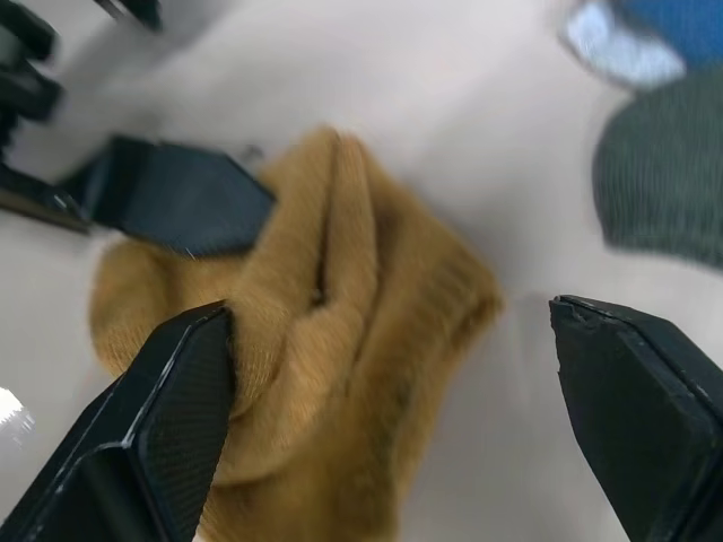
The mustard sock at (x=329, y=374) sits 92 mm from the camera.
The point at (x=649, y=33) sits 146 mm from the camera.
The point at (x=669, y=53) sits 145 mm from the camera.
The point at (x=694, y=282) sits 121 mm from the camera.
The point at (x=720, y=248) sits 120 mm from the camera.
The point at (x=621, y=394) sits 71 mm from the camera.
